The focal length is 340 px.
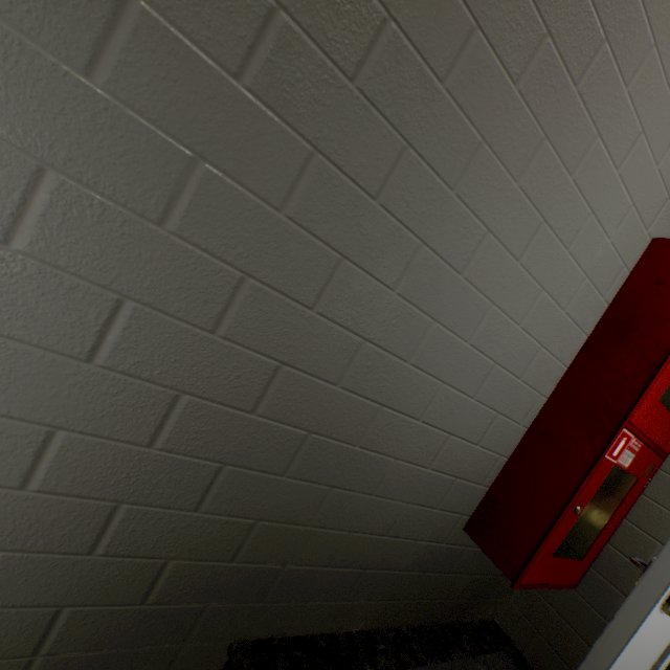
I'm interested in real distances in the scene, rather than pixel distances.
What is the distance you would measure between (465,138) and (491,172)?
143 mm

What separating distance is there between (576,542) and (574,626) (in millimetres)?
781

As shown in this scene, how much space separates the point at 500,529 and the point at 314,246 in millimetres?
1488

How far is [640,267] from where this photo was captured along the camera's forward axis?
1.48m

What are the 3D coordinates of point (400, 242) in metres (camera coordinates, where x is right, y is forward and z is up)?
(0.19, 0.96, 0.26)

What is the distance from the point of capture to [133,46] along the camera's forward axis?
0.60 meters

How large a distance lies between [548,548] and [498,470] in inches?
13.0

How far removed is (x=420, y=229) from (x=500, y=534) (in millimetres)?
1380

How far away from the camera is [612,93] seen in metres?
1.12

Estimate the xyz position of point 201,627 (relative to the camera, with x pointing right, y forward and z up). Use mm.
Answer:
(-444, 1114, -973)

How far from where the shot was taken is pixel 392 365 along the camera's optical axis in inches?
43.1

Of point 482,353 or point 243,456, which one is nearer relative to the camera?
point 243,456

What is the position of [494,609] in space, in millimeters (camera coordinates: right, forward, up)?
(1001, 2100, -1722)

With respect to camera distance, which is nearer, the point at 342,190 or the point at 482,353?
the point at 342,190

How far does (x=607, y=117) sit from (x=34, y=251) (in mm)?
1684

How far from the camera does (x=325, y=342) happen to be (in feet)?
3.15

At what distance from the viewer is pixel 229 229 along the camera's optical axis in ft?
2.49

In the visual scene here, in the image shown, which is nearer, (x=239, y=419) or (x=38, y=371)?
(x=38, y=371)

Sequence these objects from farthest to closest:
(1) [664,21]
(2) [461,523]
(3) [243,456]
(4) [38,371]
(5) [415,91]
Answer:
(2) [461,523] > (1) [664,21] > (3) [243,456] > (5) [415,91] > (4) [38,371]

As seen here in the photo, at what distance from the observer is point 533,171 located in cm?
108

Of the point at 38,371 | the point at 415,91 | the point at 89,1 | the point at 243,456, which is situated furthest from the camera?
the point at 243,456

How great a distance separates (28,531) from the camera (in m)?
0.79

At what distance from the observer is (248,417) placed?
0.93m
